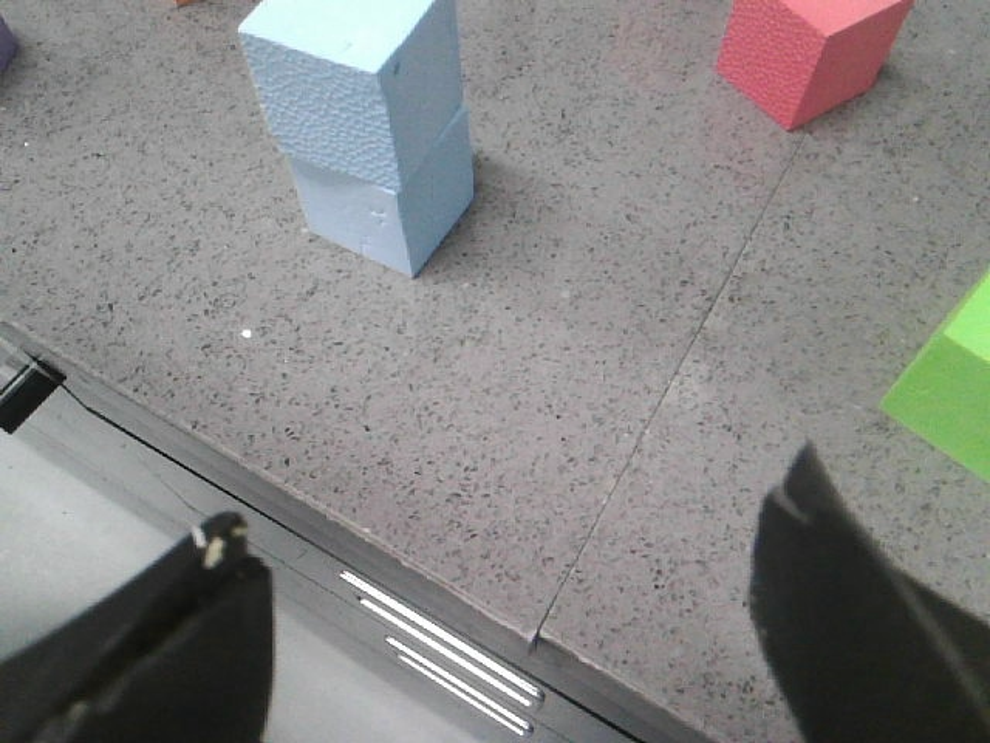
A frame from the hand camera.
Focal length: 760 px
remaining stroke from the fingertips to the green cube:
0.173 m
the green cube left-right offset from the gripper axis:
Right 0.168 m
